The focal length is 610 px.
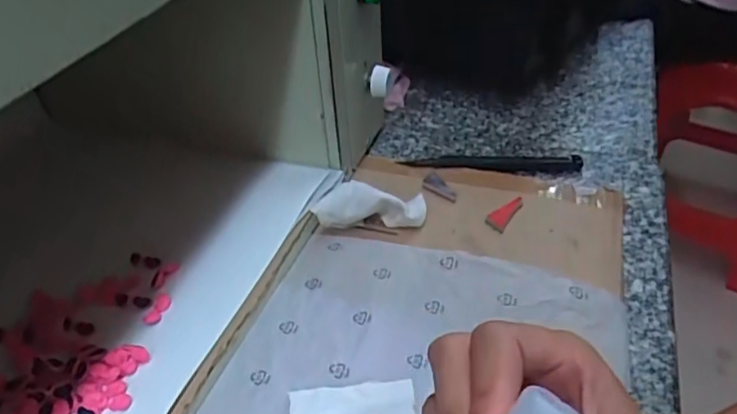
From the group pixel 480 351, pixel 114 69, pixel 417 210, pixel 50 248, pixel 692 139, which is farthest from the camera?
pixel 692 139

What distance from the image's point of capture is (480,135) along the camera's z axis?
587 millimetres

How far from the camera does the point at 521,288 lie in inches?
15.44

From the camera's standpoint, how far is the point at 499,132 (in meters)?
0.592

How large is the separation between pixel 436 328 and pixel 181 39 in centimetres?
31.4

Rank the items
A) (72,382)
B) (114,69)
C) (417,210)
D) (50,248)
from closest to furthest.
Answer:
(72,382)
(417,210)
(114,69)
(50,248)

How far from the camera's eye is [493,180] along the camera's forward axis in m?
0.507

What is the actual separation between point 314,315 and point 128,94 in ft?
0.978

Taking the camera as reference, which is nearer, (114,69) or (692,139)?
(114,69)

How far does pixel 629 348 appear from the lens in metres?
0.378

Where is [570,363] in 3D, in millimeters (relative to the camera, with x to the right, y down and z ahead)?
(68, 53, 206)

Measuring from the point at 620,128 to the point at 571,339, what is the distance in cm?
43.7

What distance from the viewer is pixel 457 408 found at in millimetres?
198

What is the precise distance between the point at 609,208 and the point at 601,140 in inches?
4.71

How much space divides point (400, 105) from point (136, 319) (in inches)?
13.93

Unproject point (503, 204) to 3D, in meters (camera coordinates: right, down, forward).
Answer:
(0.104, -0.002, 0.474)

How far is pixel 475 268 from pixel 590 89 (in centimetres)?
35.2

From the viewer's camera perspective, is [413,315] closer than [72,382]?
No

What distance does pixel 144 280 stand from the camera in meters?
0.401

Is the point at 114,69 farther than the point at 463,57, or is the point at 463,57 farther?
the point at 463,57

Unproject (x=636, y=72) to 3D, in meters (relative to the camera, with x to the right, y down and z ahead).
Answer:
(0.305, -0.153, 0.698)

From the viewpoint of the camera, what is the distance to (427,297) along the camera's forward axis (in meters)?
0.393

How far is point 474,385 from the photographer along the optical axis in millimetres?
196
